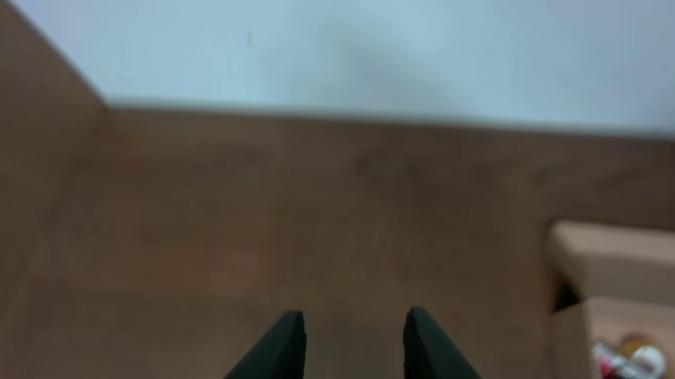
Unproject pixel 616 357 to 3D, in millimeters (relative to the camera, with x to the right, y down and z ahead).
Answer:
(349, 210, 458)

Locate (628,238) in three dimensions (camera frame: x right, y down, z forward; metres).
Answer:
(0.413, 0.070, 0.523)

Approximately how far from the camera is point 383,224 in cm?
59.7

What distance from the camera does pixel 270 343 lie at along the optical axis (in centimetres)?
7.5

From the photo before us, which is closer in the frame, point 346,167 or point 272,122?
point 346,167

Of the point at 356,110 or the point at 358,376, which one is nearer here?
the point at 358,376

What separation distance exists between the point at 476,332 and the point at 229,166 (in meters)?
0.48

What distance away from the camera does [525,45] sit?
51.9 cm

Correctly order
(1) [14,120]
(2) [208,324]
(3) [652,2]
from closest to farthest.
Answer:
(3) [652,2], (2) [208,324], (1) [14,120]

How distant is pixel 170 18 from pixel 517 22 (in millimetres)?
495

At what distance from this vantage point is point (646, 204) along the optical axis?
56.2 cm

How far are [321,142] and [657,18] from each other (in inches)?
19.40

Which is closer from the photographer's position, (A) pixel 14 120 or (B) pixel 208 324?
(B) pixel 208 324

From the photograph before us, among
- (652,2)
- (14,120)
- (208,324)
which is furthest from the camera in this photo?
(14,120)

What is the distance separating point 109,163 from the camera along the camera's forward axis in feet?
2.34

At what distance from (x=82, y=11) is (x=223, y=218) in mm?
384

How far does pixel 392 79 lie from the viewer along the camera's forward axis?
0.62 meters

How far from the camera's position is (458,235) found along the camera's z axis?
575mm

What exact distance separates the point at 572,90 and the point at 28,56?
85.9 centimetres

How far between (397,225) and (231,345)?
300 millimetres

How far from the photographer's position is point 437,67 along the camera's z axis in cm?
58.4

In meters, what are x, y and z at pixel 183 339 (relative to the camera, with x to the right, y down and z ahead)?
(-0.223, 0.219, 0.554)

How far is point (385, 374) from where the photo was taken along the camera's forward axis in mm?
502
